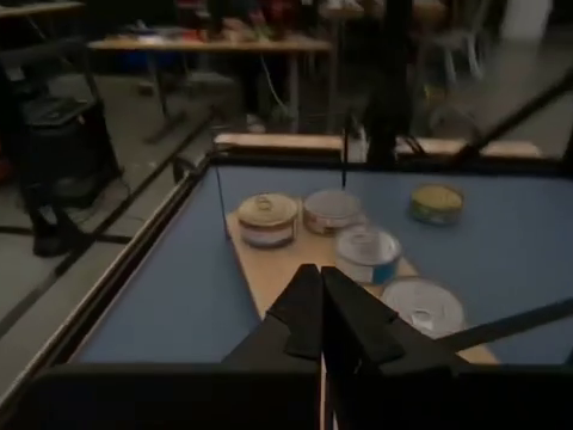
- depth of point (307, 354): 0.06 m
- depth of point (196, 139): 3.33 m
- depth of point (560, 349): 0.42 m
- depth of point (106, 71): 4.79 m
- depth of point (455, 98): 3.91 m
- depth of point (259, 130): 3.37 m
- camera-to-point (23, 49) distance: 3.23 m
